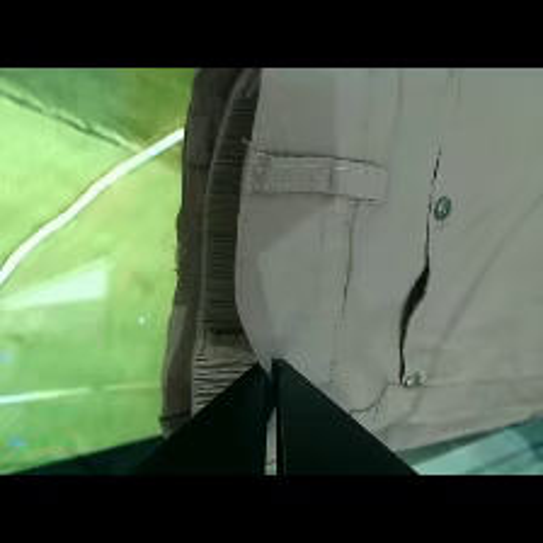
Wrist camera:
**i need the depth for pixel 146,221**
19.4 centimeters, roughly.

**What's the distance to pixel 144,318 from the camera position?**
Pixel 144,318 sits about 20.6 centimeters away.

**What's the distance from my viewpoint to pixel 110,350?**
About 20.4 centimeters from the camera.

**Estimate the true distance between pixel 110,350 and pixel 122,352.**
roughly 0.5 centimeters

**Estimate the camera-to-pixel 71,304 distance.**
I'd estimate 19.1 centimeters.

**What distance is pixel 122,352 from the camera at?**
The camera is 20.7 centimeters from pixel 122,352.

